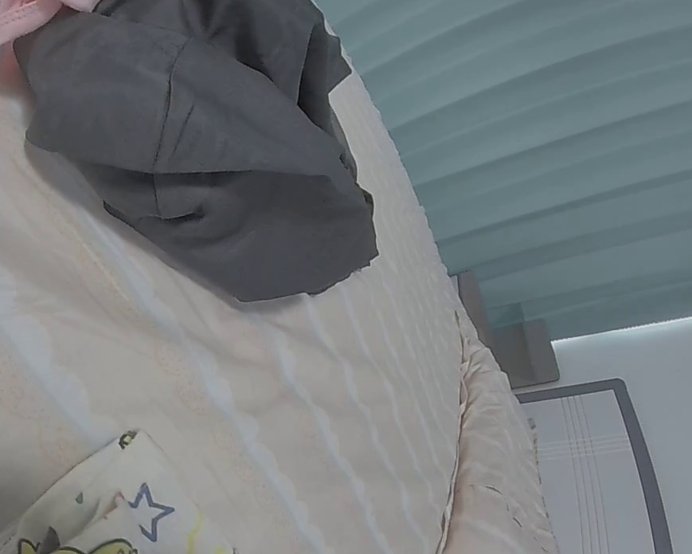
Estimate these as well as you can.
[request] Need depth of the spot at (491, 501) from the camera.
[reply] 65.5cm
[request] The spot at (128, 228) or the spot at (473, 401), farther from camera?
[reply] The spot at (473, 401)
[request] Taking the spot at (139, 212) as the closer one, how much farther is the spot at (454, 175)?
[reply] 128.4cm
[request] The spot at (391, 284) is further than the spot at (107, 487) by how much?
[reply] 51.8cm
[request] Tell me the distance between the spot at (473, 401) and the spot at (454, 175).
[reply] 83.5cm
